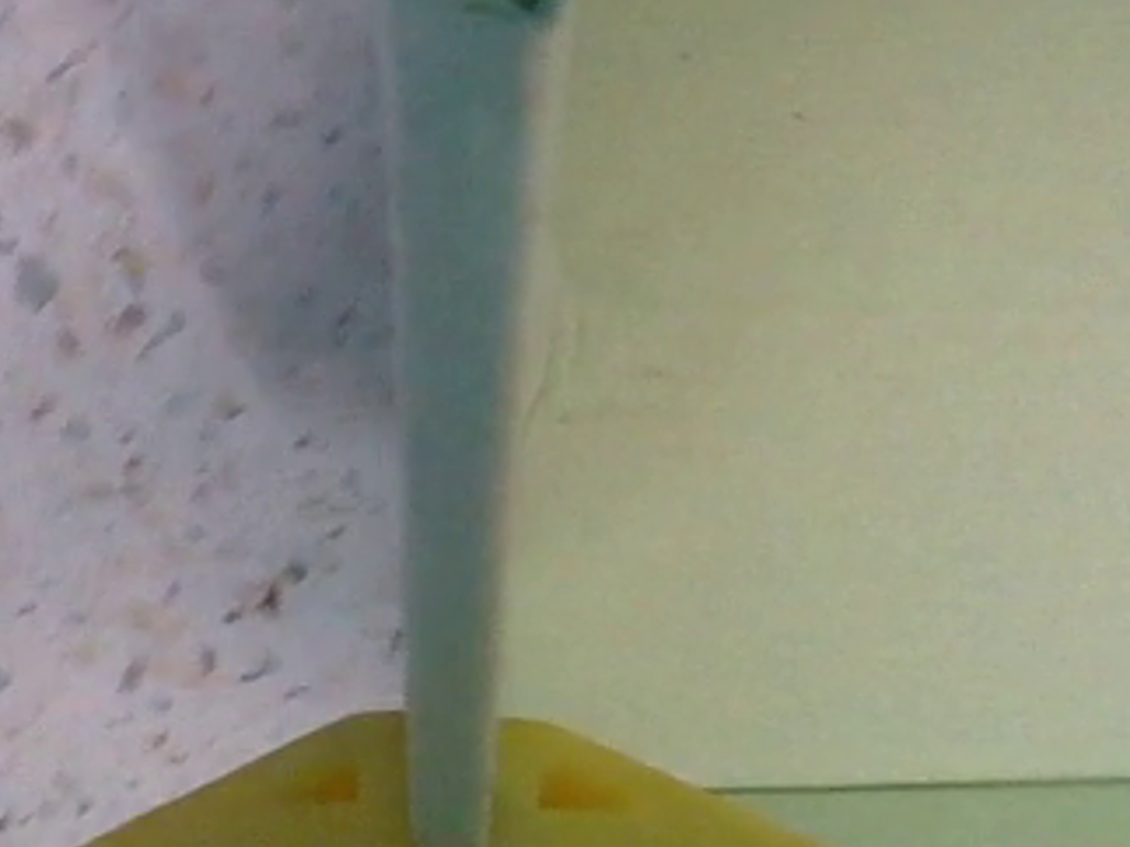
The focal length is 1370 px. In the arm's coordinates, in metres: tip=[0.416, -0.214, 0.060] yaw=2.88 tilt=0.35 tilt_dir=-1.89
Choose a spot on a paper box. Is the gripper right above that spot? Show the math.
Paper box: pixel (998, 411)
Going straight down, the gripper lands at: (449, 582)
Offset right in the picture ≈ 0.041 m
Offset up in the picture ≈ 0.024 m
Picture right, in the arm's axes = (cos(yaw), sin(yaw)) = (cos(2.88), sin(2.88)) = (-0.966, 0.259)
Picture up, in the arm's axes = (-sin(yaw), cos(yaw)) = (-0.259, -0.966)
Move = offset right × picture right + offset up × picture up = 0.041 × (-0.966, 0.259) + 0.024 × (-0.259, -0.966) = (-0.046, -0.013) m
Goal = tip + move = (0.416, -0.214) + (-0.046, -0.013) = (0.370, -0.227) m
Length of the move = √((-0.046)² + (-0.013)²) = 0.048 m
Lined up (within 0.02 m)? 0.048 ≥ 0.02, so no
